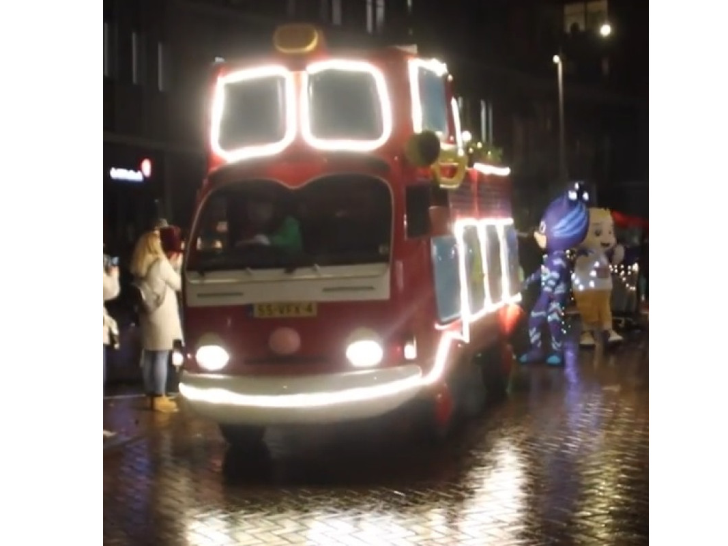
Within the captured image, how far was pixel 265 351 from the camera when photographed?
25.2ft

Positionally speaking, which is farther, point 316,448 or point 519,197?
point 519,197

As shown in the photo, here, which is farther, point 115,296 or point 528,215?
point 528,215

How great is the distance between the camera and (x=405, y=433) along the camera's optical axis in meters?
8.78

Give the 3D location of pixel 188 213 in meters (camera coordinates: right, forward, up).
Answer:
(-1.34, 9.29, 0.46)

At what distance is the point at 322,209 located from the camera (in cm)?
785

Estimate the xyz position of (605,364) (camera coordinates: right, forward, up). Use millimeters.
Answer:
(2581, 12944, -974)

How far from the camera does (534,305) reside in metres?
13.7

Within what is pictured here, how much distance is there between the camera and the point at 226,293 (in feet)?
25.5

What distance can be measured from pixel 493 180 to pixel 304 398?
3.71m

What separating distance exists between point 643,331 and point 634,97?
6.62 metres

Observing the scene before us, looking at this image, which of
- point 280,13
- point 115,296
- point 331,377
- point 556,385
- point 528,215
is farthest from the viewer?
point 528,215

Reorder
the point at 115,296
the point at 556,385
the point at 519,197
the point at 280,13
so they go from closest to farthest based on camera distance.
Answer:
the point at 115,296 → the point at 556,385 → the point at 280,13 → the point at 519,197

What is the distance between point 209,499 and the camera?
7216mm

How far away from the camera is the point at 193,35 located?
10.9 m

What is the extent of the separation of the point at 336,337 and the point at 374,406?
1.62 ft

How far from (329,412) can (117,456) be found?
180cm

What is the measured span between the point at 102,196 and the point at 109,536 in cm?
182

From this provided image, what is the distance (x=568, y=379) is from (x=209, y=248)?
194 inches

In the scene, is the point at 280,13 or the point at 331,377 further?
the point at 280,13

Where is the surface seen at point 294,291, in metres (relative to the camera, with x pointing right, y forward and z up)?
(-0.44, 7.66, -0.11)

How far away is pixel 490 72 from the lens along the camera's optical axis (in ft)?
69.8

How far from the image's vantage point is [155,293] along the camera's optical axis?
983 cm
